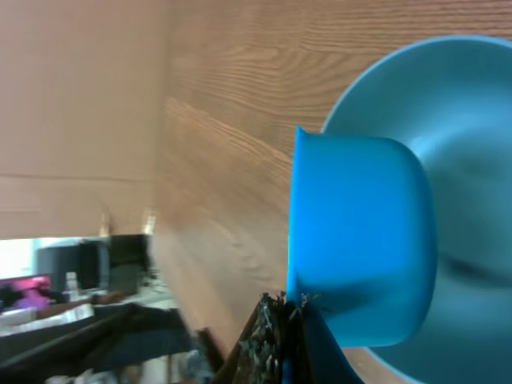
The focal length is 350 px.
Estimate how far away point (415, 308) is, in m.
0.108
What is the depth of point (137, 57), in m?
0.789
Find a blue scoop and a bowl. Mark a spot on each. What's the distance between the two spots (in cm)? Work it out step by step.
Blue scoop: at (361, 207), depth ≈ 10.9 cm
Bowl: at (508, 129), depth ≈ 19.3 cm
Offset across the image ≈ 10.6 cm
Depth offset = 19.3 − 10.9 = 8.4 cm
Distance = √(offset across the image² + depth offset²) = √(10.6² + 8.4²) = 13.5 cm
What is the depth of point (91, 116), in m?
0.780
